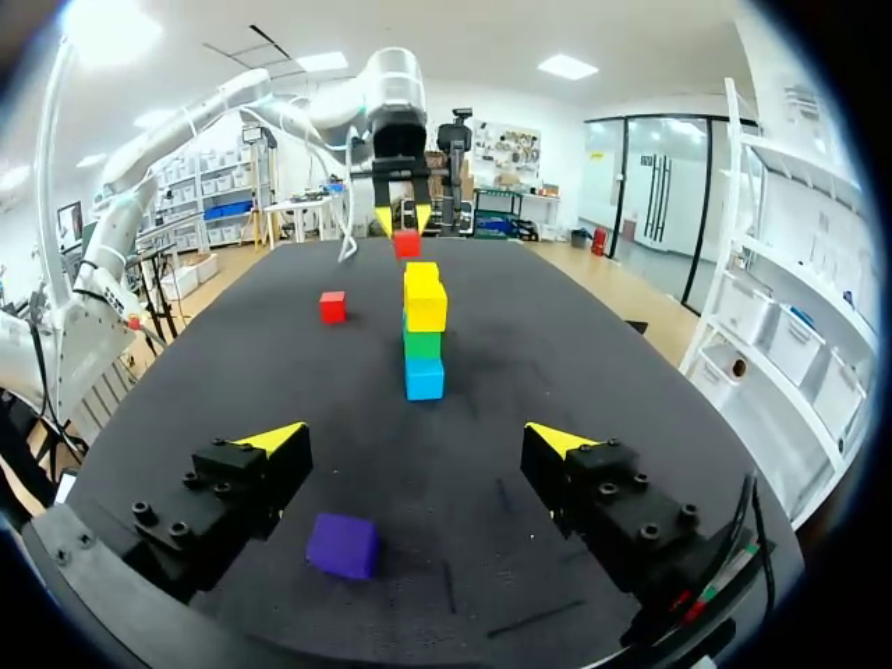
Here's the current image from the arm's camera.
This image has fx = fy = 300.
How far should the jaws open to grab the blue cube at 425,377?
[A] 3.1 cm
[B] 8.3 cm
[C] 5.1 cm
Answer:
A
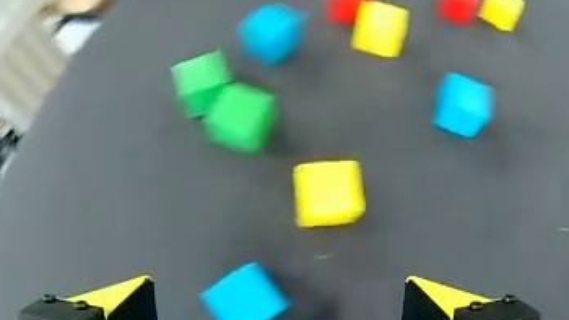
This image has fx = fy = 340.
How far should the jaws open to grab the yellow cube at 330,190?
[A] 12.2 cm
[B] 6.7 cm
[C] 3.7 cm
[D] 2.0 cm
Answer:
C
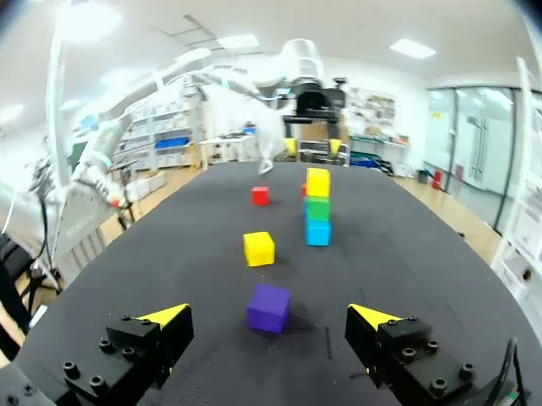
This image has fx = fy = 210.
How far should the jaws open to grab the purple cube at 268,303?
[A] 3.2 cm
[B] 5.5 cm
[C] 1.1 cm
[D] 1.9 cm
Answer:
A
